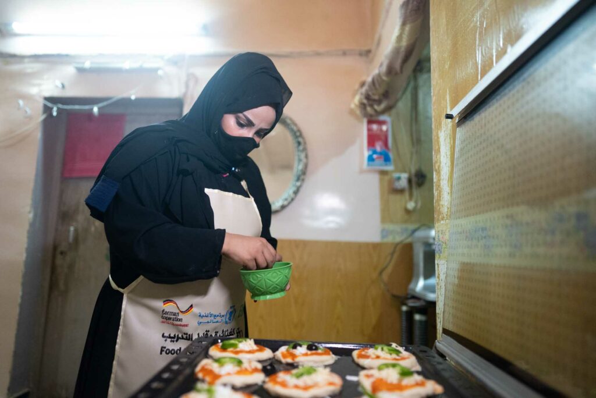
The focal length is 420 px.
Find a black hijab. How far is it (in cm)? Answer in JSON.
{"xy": [198, 125], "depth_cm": 103.9}
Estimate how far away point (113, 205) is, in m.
0.863
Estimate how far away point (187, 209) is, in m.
0.924
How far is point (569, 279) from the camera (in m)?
0.535
